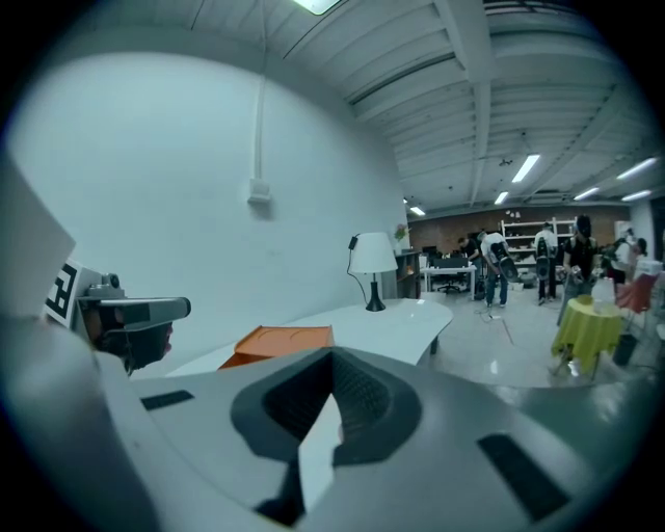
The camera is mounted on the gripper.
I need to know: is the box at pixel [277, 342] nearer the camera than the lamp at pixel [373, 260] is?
Yes
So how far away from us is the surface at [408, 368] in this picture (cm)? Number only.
7.2
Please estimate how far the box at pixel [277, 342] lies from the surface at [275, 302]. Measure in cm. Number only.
28.3
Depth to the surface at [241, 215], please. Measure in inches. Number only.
21.4
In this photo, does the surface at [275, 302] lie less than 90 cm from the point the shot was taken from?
Yes
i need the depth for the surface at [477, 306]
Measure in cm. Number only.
253.9
